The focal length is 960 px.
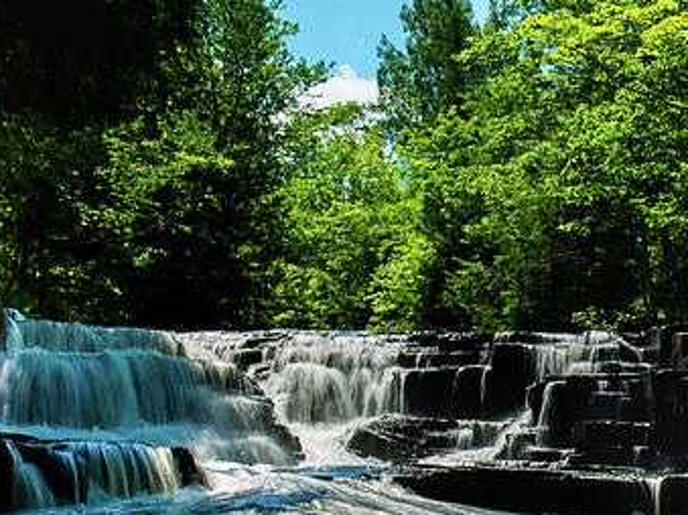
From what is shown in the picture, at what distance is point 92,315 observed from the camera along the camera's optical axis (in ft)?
90.1

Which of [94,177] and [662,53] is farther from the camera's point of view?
[94,177]

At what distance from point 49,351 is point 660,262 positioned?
15.9 meters

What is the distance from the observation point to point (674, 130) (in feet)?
63.5

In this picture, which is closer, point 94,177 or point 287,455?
point 287,455

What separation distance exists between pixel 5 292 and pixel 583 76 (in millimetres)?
15692

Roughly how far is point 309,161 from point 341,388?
15.0 metres

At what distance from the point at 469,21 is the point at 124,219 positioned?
21.0m

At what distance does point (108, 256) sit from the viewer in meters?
27.0

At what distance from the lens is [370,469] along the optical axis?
15.2 meters

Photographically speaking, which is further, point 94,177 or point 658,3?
point 94,177

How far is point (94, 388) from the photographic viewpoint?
17.5m

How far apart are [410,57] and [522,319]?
2048 centimetres

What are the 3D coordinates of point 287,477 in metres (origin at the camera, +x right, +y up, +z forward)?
(-0.78, -3.14, 13.57)

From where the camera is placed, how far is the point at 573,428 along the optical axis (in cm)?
1601

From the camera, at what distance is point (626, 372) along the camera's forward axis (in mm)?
16409

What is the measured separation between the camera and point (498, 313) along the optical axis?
2721 cm

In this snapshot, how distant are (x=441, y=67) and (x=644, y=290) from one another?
19.3 m

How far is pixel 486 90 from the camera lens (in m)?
29.5

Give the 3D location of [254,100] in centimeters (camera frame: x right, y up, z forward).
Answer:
(-253, 466, 3081)

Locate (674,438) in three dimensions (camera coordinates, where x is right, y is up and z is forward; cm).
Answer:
(539, -294, 1478)
